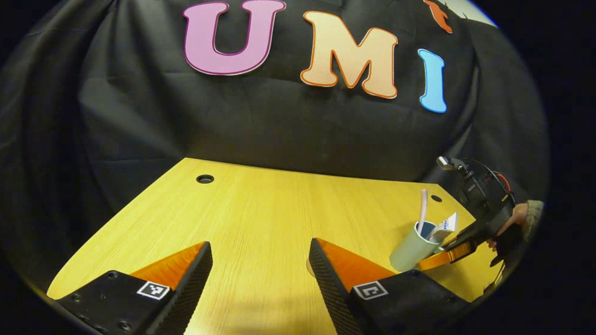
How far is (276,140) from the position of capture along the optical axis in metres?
0.59

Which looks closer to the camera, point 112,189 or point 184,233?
point 184,233

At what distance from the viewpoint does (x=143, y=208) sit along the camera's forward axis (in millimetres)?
310

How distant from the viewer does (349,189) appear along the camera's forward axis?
2.022ft

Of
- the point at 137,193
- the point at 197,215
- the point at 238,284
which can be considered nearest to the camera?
the point at 238,284

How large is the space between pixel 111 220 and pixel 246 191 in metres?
0.35

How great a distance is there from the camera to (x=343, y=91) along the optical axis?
0.55 metres

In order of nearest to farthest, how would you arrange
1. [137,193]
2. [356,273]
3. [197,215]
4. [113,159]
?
1. [356,273]
2. [197,215]
3. [113,159]
4. [137,193]

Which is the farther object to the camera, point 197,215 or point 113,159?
point 113,159

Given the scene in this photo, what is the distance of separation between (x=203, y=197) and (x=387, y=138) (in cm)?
63.2

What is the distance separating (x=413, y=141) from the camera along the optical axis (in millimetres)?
665

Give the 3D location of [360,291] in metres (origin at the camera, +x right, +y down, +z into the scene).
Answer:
(0.033, 0.066, 0.071)

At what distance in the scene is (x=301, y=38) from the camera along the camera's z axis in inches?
17.48

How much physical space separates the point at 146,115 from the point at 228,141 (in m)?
0.29

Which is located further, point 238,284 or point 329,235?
point 329,235

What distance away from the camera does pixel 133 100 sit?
38.8cm

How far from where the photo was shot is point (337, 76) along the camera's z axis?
52.0 cm

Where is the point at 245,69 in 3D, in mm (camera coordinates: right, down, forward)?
(-134, -309, 455)

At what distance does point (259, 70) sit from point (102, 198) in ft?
2.62

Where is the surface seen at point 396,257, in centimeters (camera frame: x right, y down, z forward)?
(20.2, 19.6, 30.4)

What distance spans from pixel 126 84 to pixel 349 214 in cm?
77.3

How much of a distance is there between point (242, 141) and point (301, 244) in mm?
393

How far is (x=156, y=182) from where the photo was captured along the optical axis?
0.42m
